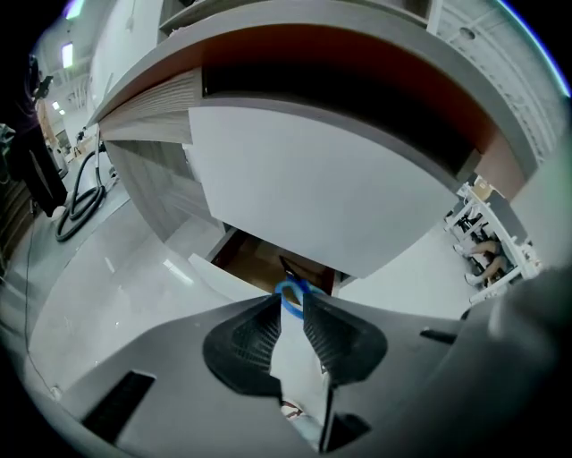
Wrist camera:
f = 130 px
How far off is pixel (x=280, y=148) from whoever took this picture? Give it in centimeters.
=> Its depth is about 7.3 cm.
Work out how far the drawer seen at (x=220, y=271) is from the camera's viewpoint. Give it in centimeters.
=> The depth is 14.0 cm.
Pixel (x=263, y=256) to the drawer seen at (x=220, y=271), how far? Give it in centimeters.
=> roughly 11.5 cm
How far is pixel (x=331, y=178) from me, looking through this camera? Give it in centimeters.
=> 7.5 cm.
